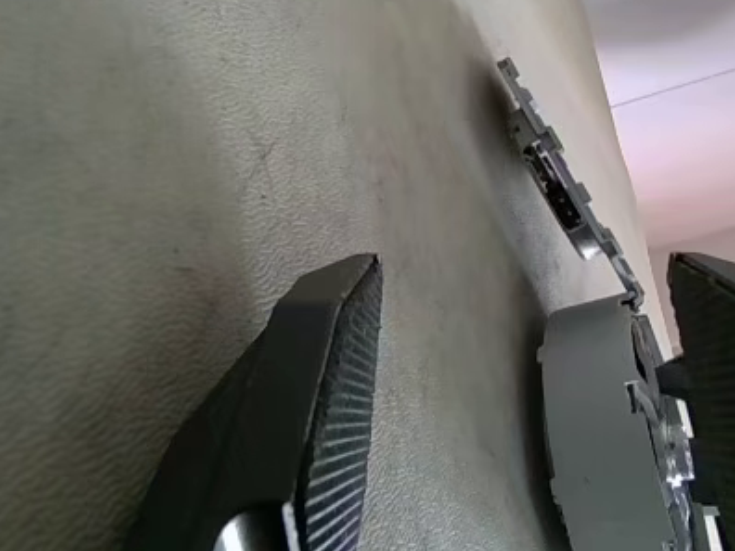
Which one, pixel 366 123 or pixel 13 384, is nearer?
pixel 13 384

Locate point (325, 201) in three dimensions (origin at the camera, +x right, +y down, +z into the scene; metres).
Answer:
(-0.007, -0.013, 0.124)

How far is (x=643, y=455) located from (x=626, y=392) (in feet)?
0.051

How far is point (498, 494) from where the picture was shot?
0.164 metres

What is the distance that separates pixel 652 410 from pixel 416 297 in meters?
0.080

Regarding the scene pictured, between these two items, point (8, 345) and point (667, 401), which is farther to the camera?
point (667, 401)

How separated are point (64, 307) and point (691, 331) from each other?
7.6 centimetres

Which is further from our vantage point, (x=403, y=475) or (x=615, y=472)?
(x=615, y=472)

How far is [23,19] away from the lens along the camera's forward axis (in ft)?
0.256

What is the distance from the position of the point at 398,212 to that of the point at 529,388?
8.4cm

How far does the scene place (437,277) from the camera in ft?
0.528

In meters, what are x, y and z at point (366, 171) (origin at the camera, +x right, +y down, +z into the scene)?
(0.000, -0.020, 0.140)

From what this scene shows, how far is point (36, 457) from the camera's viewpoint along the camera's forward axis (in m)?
0.070

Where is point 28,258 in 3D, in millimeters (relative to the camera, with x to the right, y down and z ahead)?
(-32, -2, 73)

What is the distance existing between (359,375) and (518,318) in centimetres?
12.5

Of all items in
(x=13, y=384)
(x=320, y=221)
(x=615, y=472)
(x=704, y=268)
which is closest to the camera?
(x=13, y=384)

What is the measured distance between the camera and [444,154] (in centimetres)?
18.5

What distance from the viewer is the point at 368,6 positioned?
163 millimetres

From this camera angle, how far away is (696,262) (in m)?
0.094

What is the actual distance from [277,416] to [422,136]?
0.372 feet

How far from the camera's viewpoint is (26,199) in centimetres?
7.4

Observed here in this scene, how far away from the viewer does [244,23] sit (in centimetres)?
11.3

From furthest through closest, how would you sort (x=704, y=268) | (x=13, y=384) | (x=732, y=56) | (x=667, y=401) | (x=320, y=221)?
(x=732, y=56) > (x=667, y=401) > (x=320, y=221) > (x=704, y=268) > (x=13, y=384)
